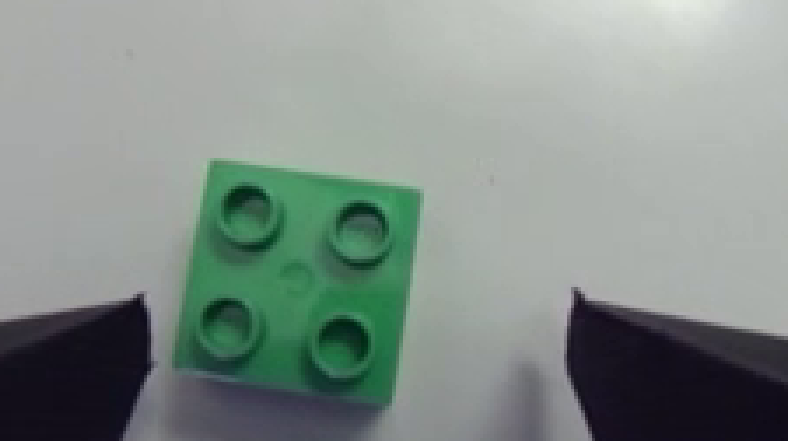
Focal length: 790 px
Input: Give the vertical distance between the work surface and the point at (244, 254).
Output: The point at (244, 254) is 1.9cm above the work surface.
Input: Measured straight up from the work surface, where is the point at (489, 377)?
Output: Relative to the work surface, the height of the point at (489, 377) is 0.0cm.
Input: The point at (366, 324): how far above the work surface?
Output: The point at (366, 324) is 2.1cm above the work surface.
